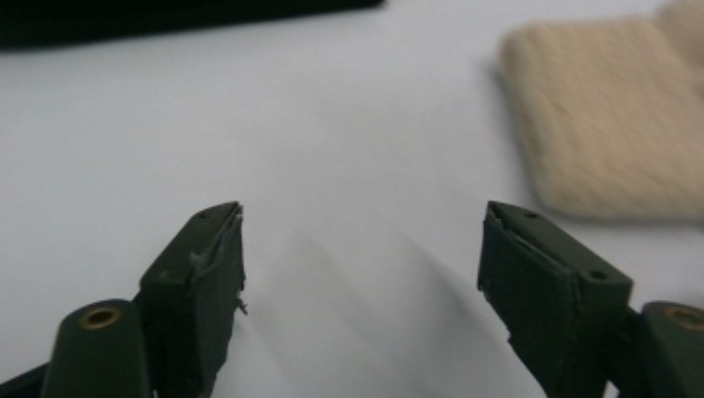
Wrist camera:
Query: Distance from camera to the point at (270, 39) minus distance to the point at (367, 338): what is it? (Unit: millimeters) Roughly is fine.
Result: 58
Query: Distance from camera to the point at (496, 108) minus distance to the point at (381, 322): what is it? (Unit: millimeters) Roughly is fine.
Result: 44
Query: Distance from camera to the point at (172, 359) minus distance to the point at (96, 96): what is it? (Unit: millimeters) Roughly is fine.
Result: -82
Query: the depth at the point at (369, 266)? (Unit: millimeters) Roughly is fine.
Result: 120
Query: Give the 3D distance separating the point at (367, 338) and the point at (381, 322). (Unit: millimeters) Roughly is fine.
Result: 6
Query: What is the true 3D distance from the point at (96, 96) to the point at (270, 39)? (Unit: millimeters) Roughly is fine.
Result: 68
